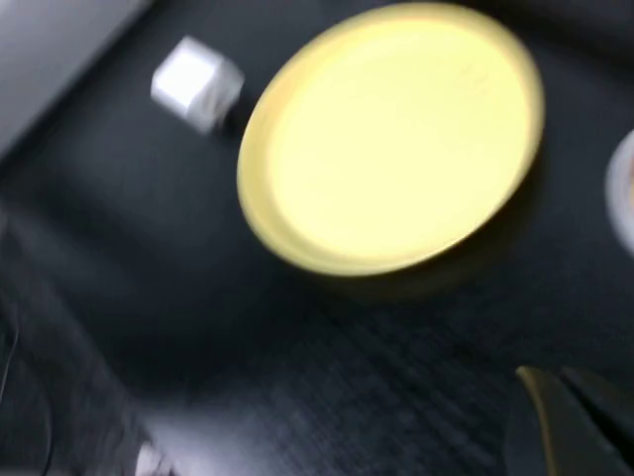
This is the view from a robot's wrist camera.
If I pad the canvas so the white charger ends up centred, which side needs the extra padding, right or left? Left
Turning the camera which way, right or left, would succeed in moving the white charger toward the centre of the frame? Left
